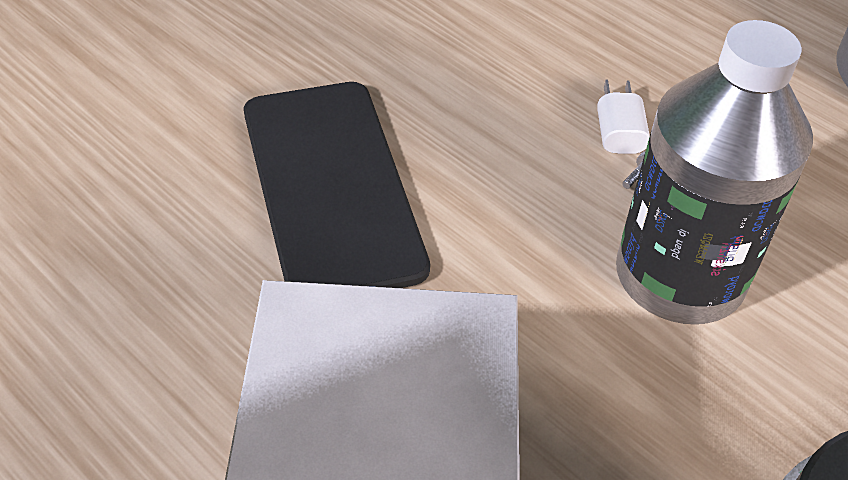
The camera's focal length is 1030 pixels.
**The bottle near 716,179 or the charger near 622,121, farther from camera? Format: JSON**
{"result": "charger"}

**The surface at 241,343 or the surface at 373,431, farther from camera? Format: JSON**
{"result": "surface at 241,343"}

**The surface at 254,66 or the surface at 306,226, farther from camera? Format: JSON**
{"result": "surface at 254,66"}

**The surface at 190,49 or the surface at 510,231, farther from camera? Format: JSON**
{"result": "surface at 190,49"}

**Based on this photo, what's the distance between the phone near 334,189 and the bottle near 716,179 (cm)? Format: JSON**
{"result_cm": 20.6}

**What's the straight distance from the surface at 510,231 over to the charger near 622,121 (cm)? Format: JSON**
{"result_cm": 9.5}

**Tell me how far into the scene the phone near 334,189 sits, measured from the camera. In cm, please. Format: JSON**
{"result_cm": 54.9}

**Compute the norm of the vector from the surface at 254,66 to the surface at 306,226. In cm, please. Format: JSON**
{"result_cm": 14.0}

